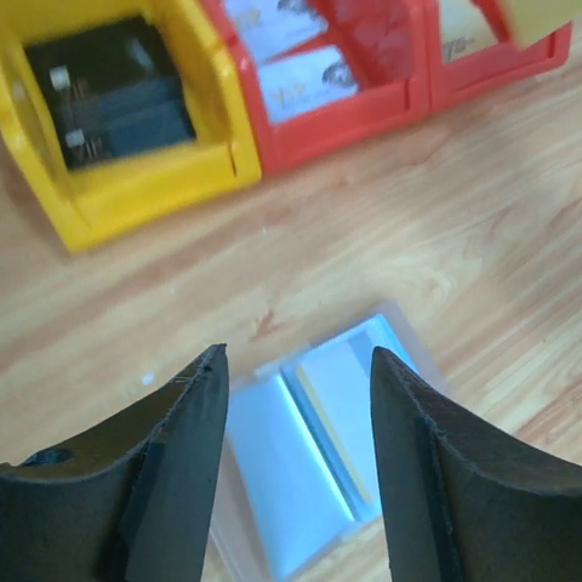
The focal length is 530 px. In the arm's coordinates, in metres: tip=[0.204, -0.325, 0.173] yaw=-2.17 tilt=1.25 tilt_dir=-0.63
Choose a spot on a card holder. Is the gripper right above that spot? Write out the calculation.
Card holder: pixel (314, 450)
Going straight down, the gripper lands at: (271, 422)
Gap right in the picture ≈ 0.024 m
Gap up in the picture ≈ -0.014 m
Picture right, in the arm's axes = (cos(yaw), sin(yaw)) = (cos(-2.17), sin(-2.17)) = (-0.564, -0.826)
Picture up, in the arm's axes = (-sin(yaw), cos(yaw)) = (0.826, -0.564)
Move = gap right × picture right + gap up × picture up = 0.024 × (-0.564, -0.826) + (-0.014) × (0.826, -0.564) = (-0.025, -0.012) m
Goal = tip + move = (0.204, -0.325) + (-0.025, -0.012) = (0.179, -0.337) m
Distance to move = √((-0.025)² + (-0.012)²) = 0.028 m
Lined up (within 0.02 m)? 0.028 ≥ 0.02, so no
